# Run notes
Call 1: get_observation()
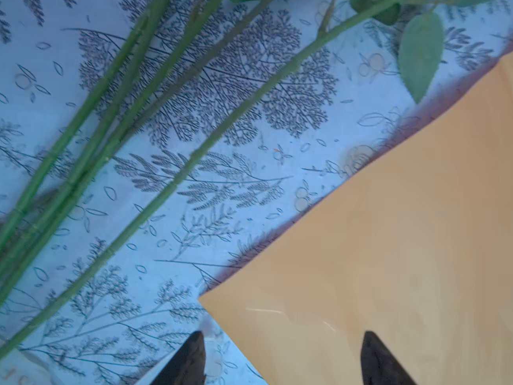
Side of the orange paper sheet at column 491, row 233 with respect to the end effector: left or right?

Right.

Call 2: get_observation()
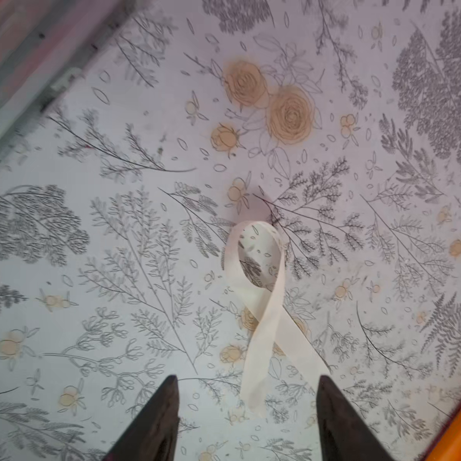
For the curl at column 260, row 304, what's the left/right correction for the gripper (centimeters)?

Right by 1.2 cm.

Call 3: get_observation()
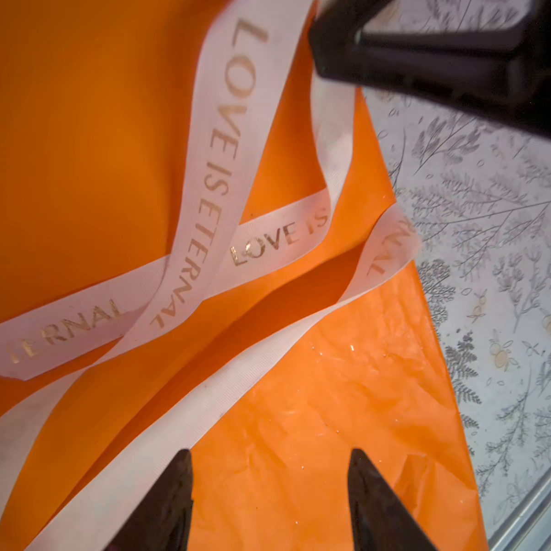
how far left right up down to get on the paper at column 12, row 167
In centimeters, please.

Left by 9.6 cm, up by 7.4 cm.

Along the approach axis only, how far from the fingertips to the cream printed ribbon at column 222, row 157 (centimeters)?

~5.6 cm.

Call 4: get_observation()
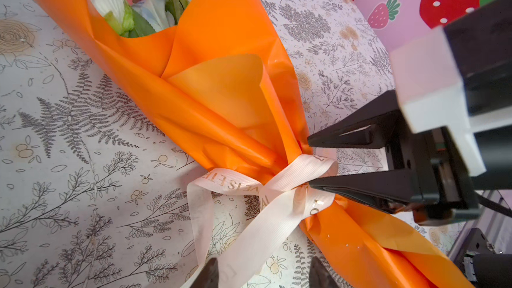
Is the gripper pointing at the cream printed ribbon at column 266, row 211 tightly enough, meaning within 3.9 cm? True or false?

True.

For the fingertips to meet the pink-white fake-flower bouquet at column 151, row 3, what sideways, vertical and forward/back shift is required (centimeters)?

Left by 11.2 cm, up by 12.6 cm, forward by 18.1 cm.

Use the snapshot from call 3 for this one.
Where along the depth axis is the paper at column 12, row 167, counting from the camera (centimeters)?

~11.6 cm.

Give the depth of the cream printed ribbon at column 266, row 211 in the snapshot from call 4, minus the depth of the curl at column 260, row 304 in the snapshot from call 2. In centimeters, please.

-7.9 cm.

